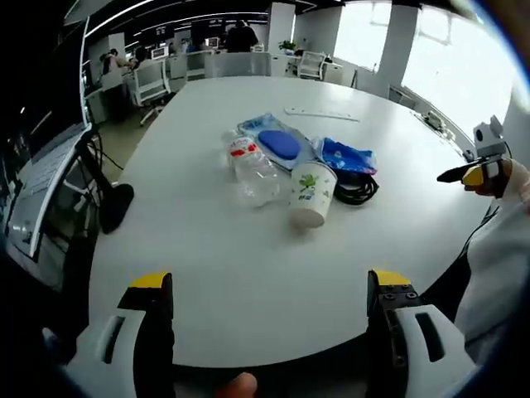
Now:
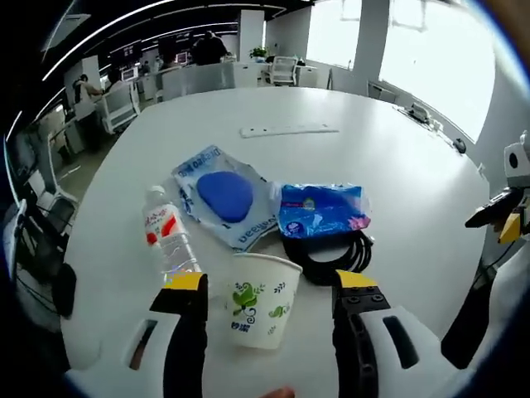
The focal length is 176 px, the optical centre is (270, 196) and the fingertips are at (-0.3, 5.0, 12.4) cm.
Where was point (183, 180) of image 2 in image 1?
[247, 131]
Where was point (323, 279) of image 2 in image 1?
[346, 197]
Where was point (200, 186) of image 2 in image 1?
[261, 137]
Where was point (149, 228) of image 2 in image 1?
[236, 147]
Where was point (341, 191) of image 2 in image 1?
[358, 151]
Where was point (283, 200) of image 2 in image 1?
[324, 146]
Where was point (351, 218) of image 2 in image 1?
[364, 167]
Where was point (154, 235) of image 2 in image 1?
[242, 150]
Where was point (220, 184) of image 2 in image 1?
[277, 137]
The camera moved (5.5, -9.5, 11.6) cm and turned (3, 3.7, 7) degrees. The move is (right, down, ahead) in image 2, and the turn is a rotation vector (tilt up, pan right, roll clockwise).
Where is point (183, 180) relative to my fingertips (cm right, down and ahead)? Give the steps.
Same point in image 1: (247, 131)
Lens distortion: too large to triangulate
Estimated depth: about 27.9 cm
Right of the camera: about -15.1 cm
Down from the camera: about -2.9 cm
Offset = (right, down, depth) - fingertips = (-15.1, -2.9, 27.9) - (-0.3, 5.0, 12.4) = (-14.8, -7.9, 15.5) cm
Is that point where the fingertips would close? no
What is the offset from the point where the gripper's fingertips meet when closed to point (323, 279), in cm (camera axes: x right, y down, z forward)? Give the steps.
Same point in image 1: (346, 197)
Lens distortion: too large to triangulate
Estimated depth: about 18.3 cm
Right of the camera: about 6.3 cm
Down from the camera: about 9.6 cm
Offset = (right, down, depth) - fingertips = (6.3, 9.6, 18.3) - (-0.3, 5.0, 12.4) = (6.6, 4.6, 5.9) cm
Is that point where the fingertips would close? no
